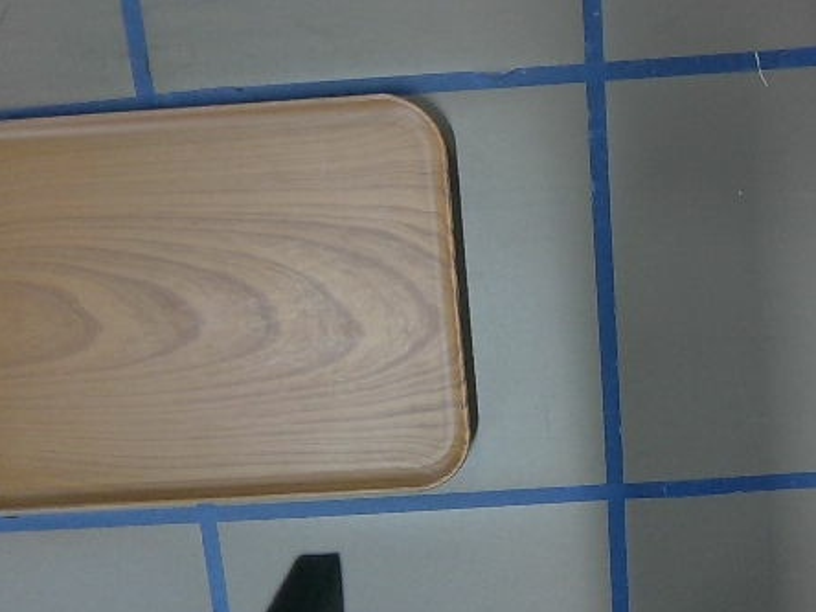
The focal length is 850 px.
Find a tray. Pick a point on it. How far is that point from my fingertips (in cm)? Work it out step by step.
Where the fingertips would meet: pixel (596, 570), depth ~ 16.0 cm
Tray: pixel (201, 304), depth ~ 48.0 cm
Forward = object depth - fingertip depth = 48.0 - 16.0 = 32.0 cm
Right of the fingertips ~ -20.0 cm
Down from the fingertips ~ -3.4 cm
Distance = sqrt(forward**2 + right**2 + down**2) = sqrt(32.0**2 + (-20.0)**2 + (-3.4)**2) = 37.9 cm
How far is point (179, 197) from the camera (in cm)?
46.8
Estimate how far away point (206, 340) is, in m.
0.48
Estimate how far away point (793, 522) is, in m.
0.50
